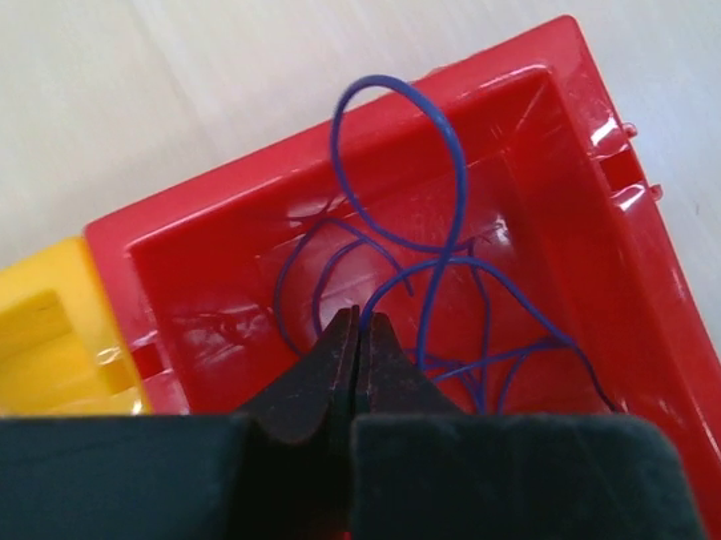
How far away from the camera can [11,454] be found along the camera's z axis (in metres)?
0.03

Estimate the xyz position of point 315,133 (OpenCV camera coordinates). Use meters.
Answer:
(-0.010, -0.030, 0.116)

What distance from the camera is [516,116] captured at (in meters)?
0.13

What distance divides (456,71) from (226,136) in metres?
0.11

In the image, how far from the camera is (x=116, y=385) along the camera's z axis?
12.3 cm

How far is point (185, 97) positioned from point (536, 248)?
0.14m

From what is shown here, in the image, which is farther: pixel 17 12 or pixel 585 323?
pixel 17 12

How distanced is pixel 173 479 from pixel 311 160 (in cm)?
9.1

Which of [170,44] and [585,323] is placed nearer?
[585,323]

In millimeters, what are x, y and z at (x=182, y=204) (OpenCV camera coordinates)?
(-40, -15, 120)

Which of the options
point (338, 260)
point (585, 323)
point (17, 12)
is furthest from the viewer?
point (17, 12)

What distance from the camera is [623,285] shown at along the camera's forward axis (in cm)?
11.8

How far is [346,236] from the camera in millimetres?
190

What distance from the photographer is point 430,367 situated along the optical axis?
18.7cm

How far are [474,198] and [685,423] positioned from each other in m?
0.10

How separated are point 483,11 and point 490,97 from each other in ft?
0.30

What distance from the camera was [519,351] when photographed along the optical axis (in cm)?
18.3

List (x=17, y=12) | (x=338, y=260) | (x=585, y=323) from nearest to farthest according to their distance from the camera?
(x=585, y=323)
(x=338, y=260)
(x=17, y=12)

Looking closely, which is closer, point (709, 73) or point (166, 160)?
point (709, 73)

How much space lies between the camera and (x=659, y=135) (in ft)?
0.57

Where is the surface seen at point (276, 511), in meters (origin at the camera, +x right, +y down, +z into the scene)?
(-0.008, 0.023, 0.050)

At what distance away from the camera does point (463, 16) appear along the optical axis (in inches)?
7.23
